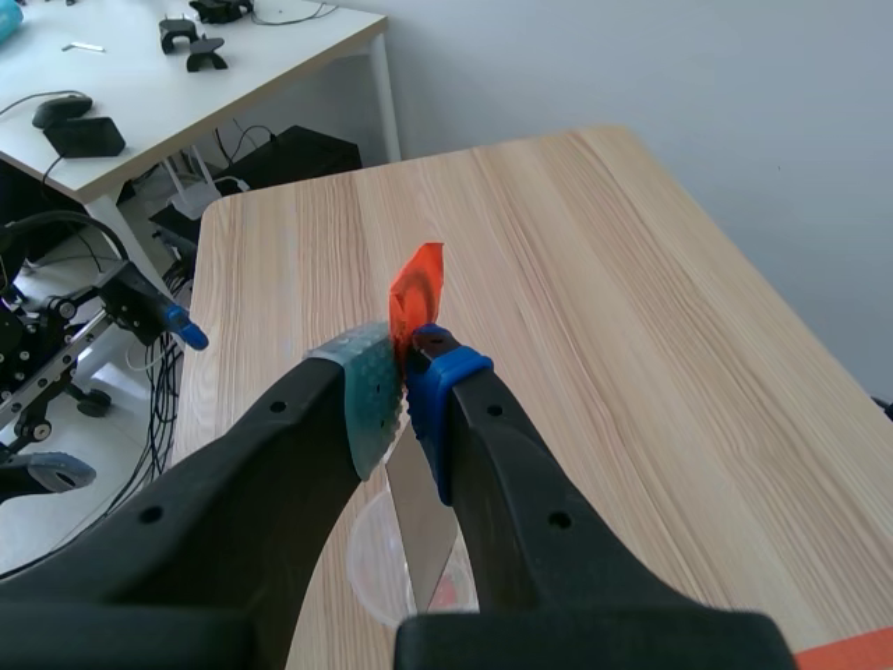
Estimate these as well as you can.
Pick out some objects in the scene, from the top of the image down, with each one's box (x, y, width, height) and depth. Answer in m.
white desk: [0, 0, 400, 285]; 1.086 m
black plastic part: [159, 18, 39, 36]; 1.012 m
black plastic part: [187, 38, 40, 35]; 0.954 m
black computer mouse: [32, 95, 61, 35]; 0.874 m
black plastic part: [95, 261, 78, 85]; 0.366 m
blue object: [165, 304, 44, 46]; 0.351 m
blue object: [406, 324, 88, 181]; 0.106 m
black plastic part: [0, 359, 359, 310]; 0.069 m
black plastic part: [77, 389, 35, 28]; 1.390 m
clear plastic container: [346, 490, 133, 138]; 0.335 m

